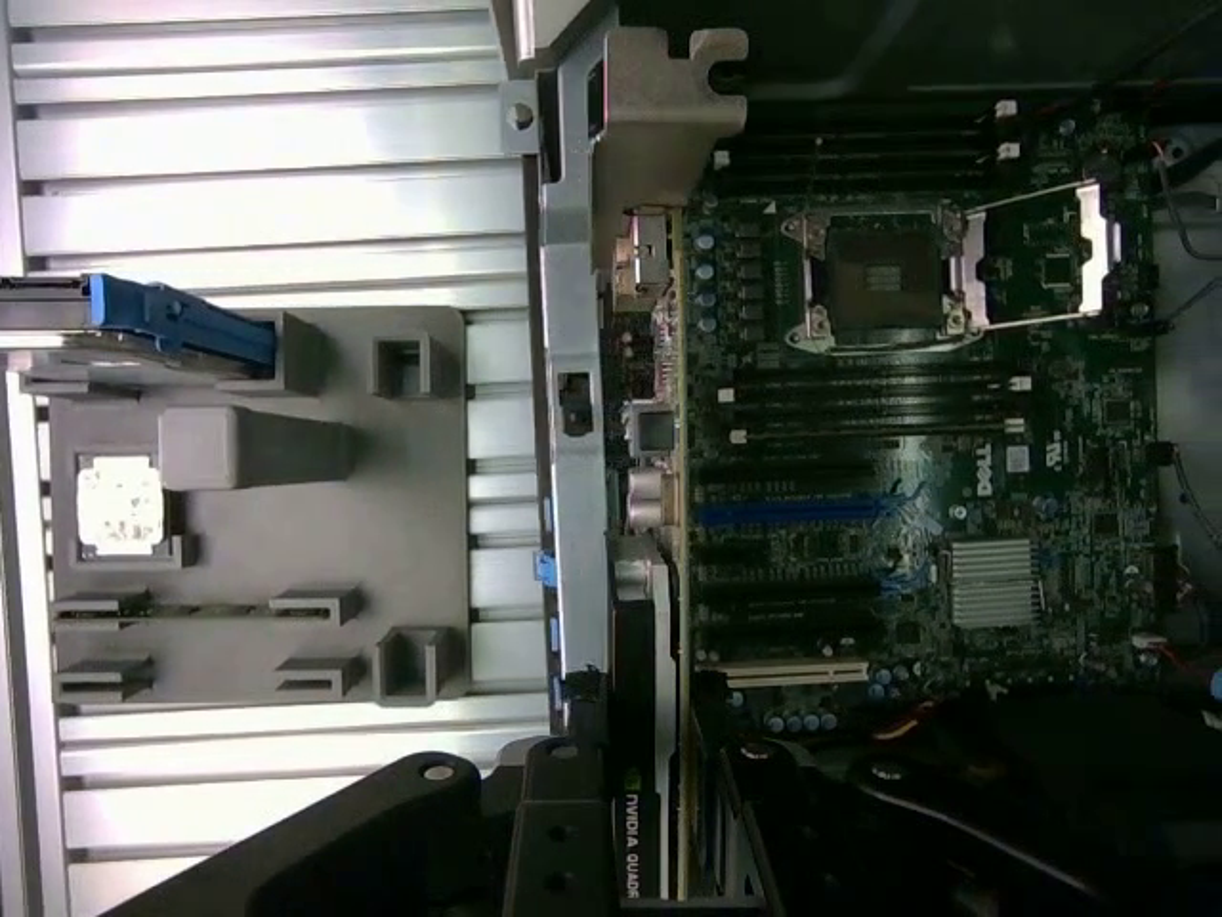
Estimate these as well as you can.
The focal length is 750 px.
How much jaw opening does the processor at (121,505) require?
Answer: approximately 45 mm
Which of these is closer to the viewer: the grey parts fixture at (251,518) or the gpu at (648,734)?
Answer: the gpu
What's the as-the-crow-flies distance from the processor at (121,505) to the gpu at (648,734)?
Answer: approximately 352 mm
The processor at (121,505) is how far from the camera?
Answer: approximately 379 mm
